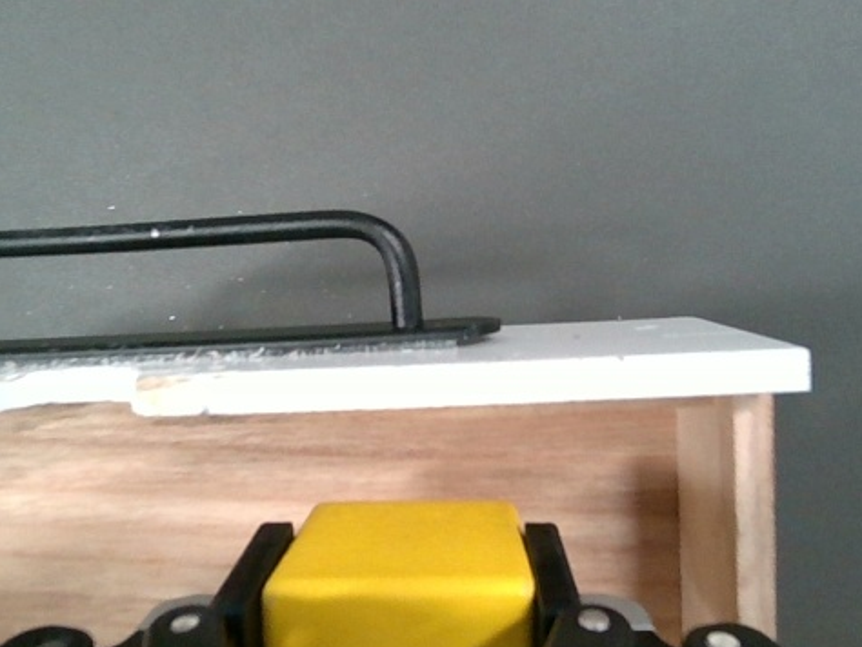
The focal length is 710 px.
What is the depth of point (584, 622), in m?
0.115
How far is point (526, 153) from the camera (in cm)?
32.0
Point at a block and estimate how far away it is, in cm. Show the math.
Location: (395, 604)
Opposite edges: (266, 627), (530, 627)
Apparent size = 530 - 266 = 264 px
True size: about 4.9 cm
Depth = focal length * true size / apparent size = 710 * 4.9 / 264 = 13.2 cm
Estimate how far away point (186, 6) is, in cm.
31.9
